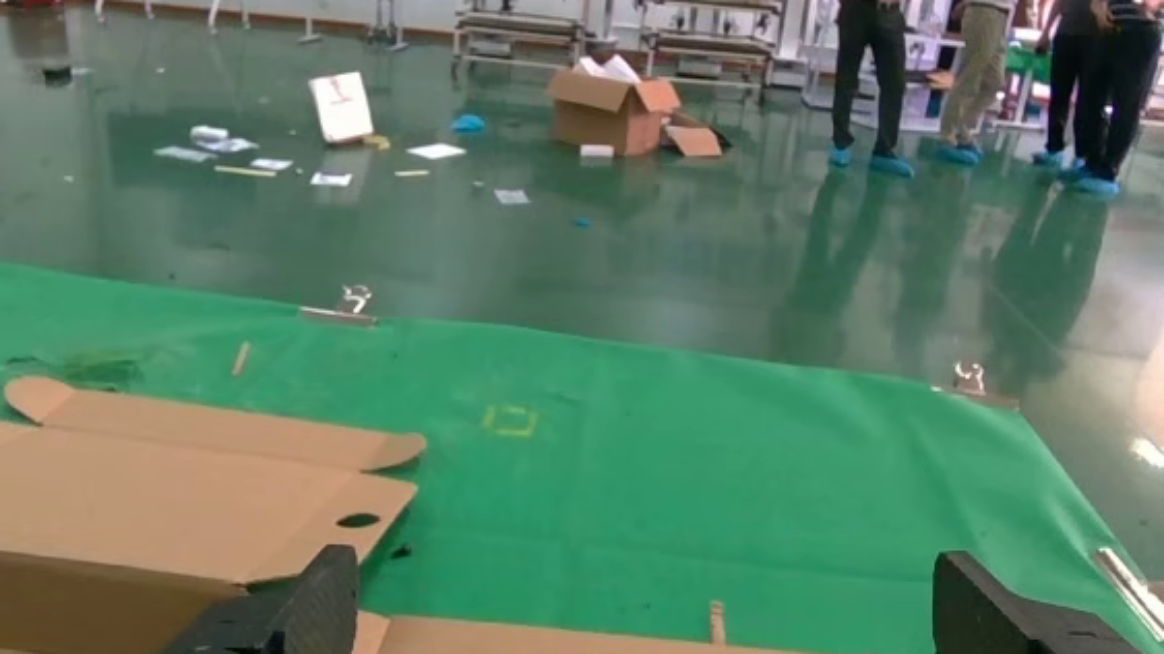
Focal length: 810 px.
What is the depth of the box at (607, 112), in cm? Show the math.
True size ≈ 58.3 cm
Edge pixels: (554, 107), (661, 119)
Size in the image = sqrt((661 - 554)^2 + (119 - 107)^2) = 108 px
Distance from the camera = focal length * true size / size in the image = 810 * 58.3 / 108 = 437.2 cm
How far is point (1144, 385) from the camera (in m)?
2.442
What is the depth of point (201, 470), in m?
0.519
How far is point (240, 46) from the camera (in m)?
5.874
